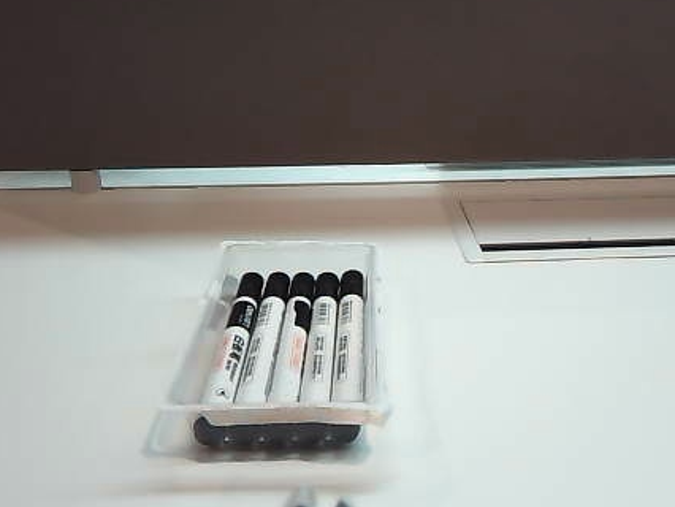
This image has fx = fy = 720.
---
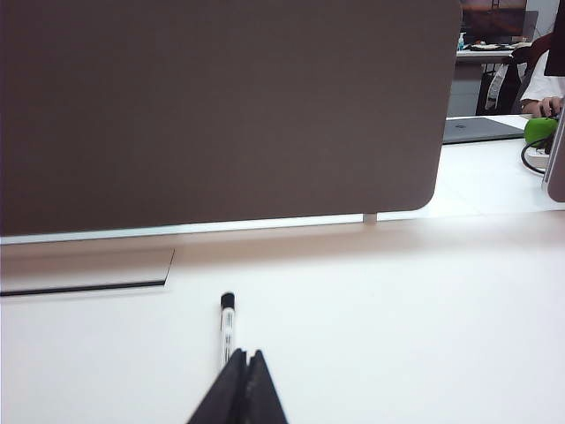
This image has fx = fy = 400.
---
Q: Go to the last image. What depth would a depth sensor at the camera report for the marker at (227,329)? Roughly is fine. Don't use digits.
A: Forty-four centimetres.
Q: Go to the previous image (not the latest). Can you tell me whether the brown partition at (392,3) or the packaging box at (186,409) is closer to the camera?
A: The packaging box.
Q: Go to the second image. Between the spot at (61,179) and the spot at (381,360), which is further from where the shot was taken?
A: The spot at (61,179).
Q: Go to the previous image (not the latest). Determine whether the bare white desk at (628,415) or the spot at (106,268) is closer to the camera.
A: The bare white desk at (628,415).
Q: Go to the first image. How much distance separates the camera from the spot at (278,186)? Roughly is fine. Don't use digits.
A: Sixty-four centimetres.
